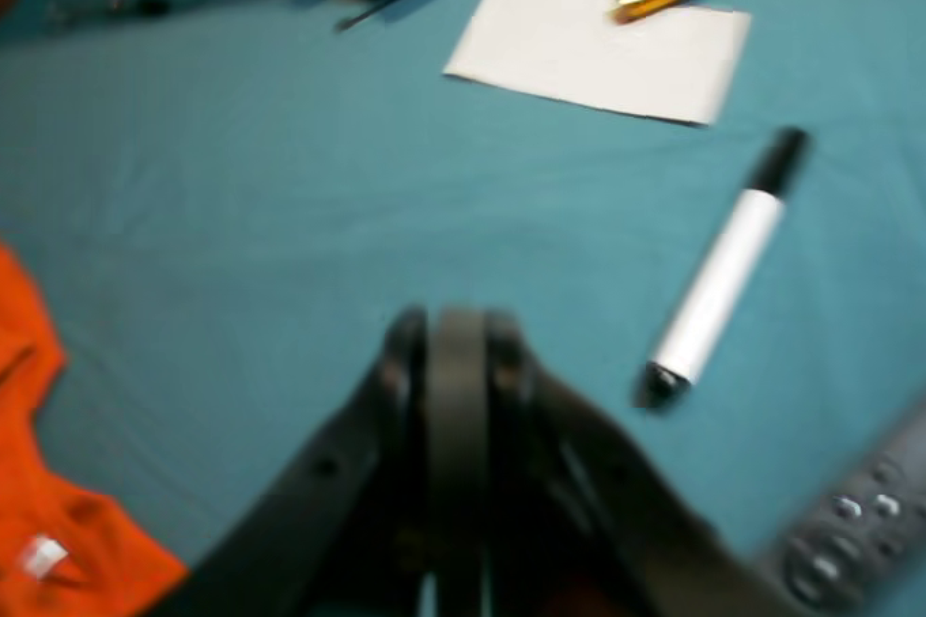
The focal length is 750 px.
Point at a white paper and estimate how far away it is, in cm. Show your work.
Location: (547, 46)
Opposite edges: (470, 24), (732, 71)
Apparent span = sqrt((732 - 470)**2 + (71 - 24)**2) = 266 px
Physical span ~ 14.0 cm
Depth = focal length * physical span / apparent span = 750 * 14.0 / 266 = 39.5 cm
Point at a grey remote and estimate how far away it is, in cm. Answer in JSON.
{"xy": [868, 529], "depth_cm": 27.0}
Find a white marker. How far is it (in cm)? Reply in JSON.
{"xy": [692, 336], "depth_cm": 30.3}
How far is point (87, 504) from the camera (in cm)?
30.0
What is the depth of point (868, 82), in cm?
36.8
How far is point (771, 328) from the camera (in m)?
0.316
